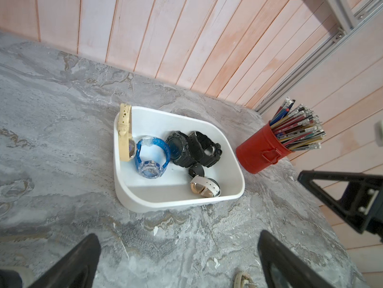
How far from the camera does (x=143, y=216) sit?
0.241 meters

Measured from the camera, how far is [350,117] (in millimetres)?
582

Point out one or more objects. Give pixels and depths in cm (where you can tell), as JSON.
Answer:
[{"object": "blue watch", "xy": [152, 172], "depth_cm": 25.9}, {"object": "white storage box", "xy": [164, 202]}, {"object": "tabletop", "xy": [27, 124], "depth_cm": 21.8}]

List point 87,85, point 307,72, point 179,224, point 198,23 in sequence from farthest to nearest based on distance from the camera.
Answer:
1. point 307,72
2. point 198,23
3. point 87,85
4. point 179,224

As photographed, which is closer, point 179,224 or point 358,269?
point 179,224

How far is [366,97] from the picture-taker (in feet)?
1.819

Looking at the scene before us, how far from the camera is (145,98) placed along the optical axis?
1.283ft

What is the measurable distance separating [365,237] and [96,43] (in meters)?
0.934

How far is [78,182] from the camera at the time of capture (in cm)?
21.6

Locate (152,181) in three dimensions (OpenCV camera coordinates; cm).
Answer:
(-7.0, 6.2, 27.7)

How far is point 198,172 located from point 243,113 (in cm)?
44.0

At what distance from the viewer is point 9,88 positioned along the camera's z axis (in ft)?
0.750

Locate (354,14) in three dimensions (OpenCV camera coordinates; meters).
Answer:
(0.508, -0.379, 0.558)

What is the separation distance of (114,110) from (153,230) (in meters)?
0.226

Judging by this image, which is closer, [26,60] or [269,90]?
[26,60]

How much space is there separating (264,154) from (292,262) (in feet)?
1.218

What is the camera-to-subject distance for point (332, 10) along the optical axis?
1.595 feet

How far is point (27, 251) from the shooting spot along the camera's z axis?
154mm
